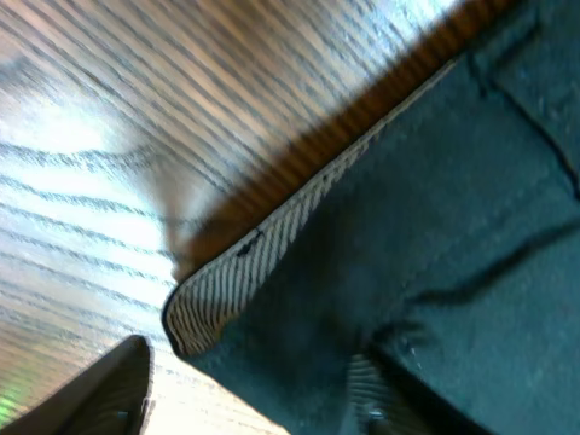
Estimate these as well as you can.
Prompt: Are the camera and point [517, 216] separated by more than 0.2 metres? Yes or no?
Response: no

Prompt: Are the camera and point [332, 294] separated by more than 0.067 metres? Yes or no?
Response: yes

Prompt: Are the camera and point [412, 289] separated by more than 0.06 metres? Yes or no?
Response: yes

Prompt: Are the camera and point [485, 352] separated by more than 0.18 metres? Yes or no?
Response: no

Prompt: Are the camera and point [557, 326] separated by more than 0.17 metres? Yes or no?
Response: no

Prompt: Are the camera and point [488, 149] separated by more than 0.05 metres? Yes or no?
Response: yes

